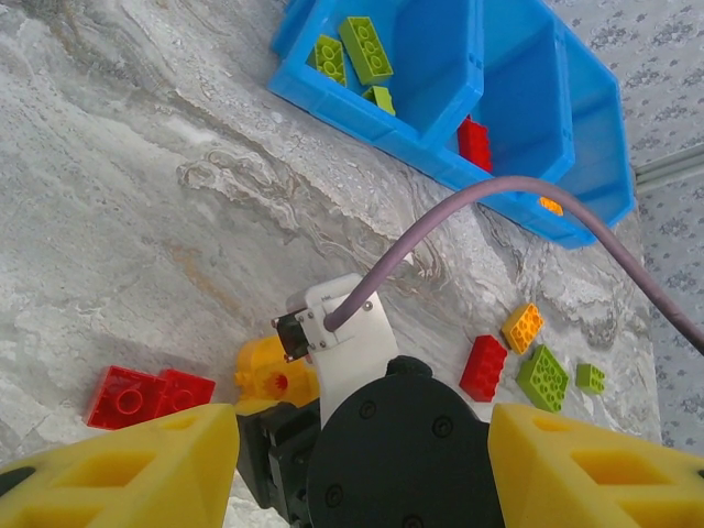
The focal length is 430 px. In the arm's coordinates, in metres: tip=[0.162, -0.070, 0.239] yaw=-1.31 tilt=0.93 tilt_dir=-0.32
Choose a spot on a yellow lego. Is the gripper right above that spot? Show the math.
Yellow lego: pixel (265, 380)
Spot straight below the gripper: (161, 406)
Error right in the picture ≈ 0.067 m
Error up in the picture ≈ 0.016 m
Picture right, in the arm's axes = (cos(yaw), sin(yaw)) = (cos(-1.31), sin(-1.31)) = (0.258, -0.966)
Picture up, in the arm's axes = (-sin(yaw), cos(yaw)) = (0.966, 0.258)
Move = error right · picture right + error up · picture up = 0.067 · (0.258, -0.966) + 0.016 · (0.966, 0.258) = (0.033, -0.061) m
New position = tip + move = (0.162, -0.070) + (0.033, -0.061) = (0.195, -0.131) m
Length of the move = √(0.033² + (-0.061)²) = 0.069 m
Lined up (within 0.02 m)? 0.069 ≥ 0.02, so no
